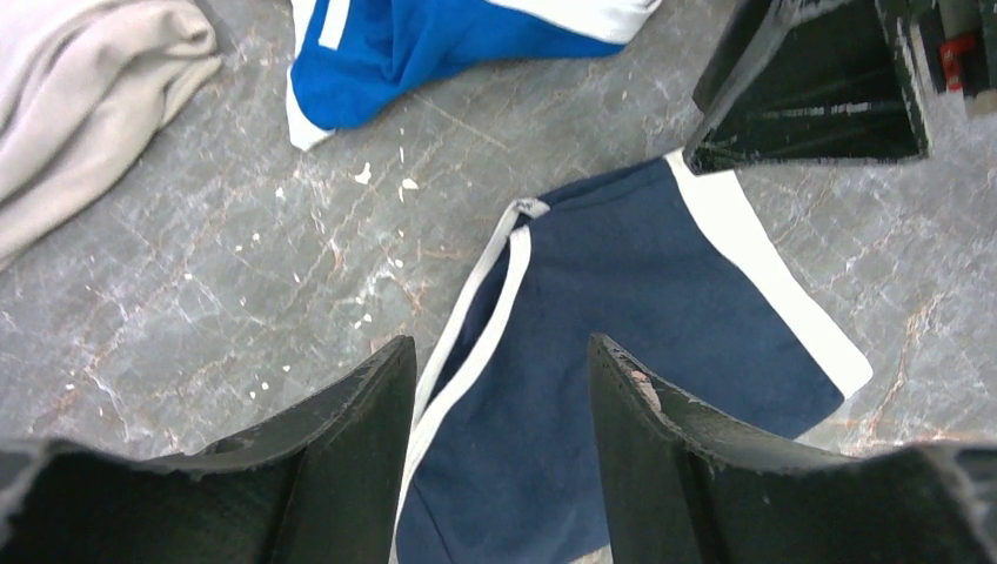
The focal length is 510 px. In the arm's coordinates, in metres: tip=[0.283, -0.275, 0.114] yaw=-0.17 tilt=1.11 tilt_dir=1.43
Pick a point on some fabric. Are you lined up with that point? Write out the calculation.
Fabric: pixel (108, 59)
Going straight down, the gripper lands at: (515, 365)
Error right in the picture ≈ -0.196 m
Error up in the picture ≈ 0.150 m
Picture right, in the arm's axes = (cos(yaw), sin(yaw)) = (cos(-0.17), sin(-0.17)) = (0.986, -0.169)
Picture up, in the arm's axes = (-sin(yaw), cos(yaw)) = (0.169, 0.986)
Move = error right * picture right + error up * picture up = -0.196 * (0.986, -0.169) + 0.150 * (0.169, 0.986) = (-0.168, 0.181) m
Target = tip + move = (0.283, -0.275) + (-0.168, 0.181) = (0.115, -0.094) m
Length of the move = sqrt((-0.168)^2 + 0.181^2) = 0.247 m
Lined up (within 0.02 m)? 0.247 >= 0.02, so no
